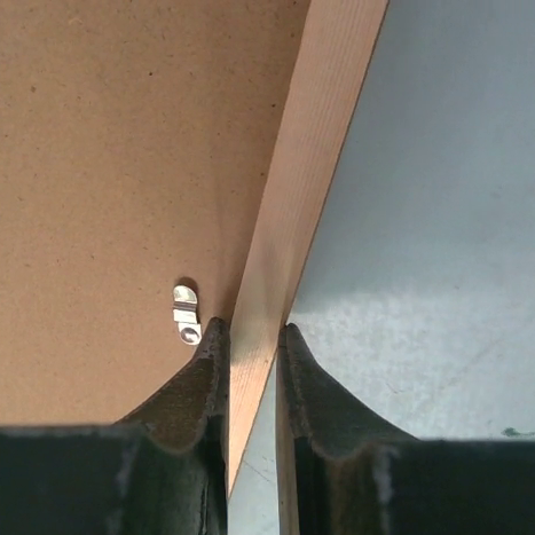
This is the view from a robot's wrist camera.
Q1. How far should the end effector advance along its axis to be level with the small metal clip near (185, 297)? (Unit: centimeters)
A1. 1.5 cm

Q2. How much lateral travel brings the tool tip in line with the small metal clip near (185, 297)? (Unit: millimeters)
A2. Left by 23 mm

